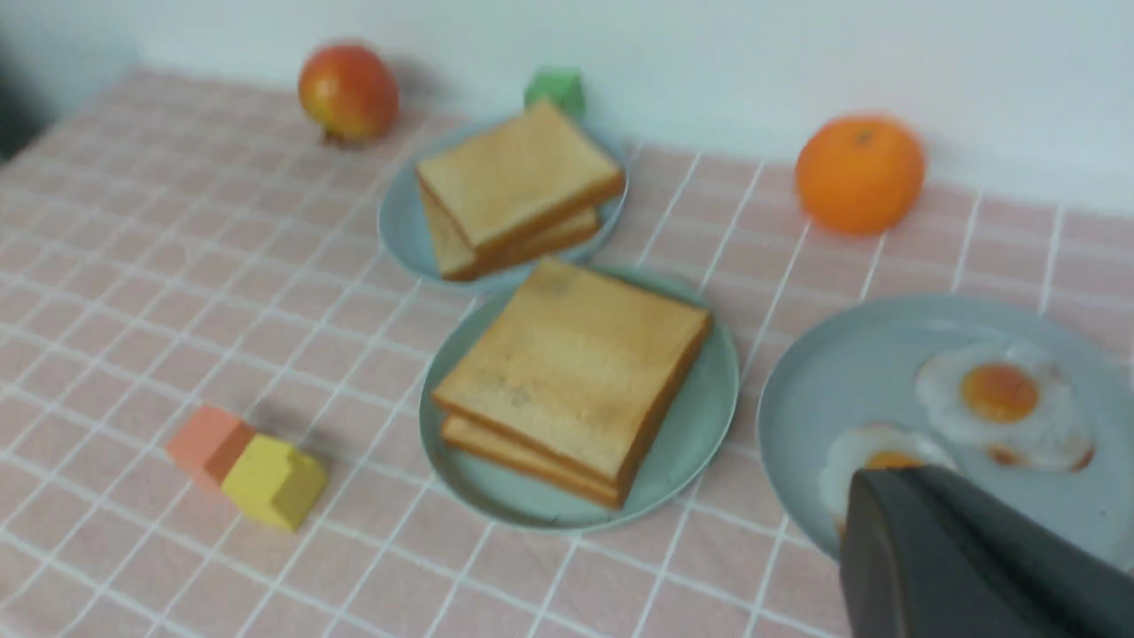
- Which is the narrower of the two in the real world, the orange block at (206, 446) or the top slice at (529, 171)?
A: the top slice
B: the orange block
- B
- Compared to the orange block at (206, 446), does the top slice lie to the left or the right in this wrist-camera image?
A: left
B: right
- B
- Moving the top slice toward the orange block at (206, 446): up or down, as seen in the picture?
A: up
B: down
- B
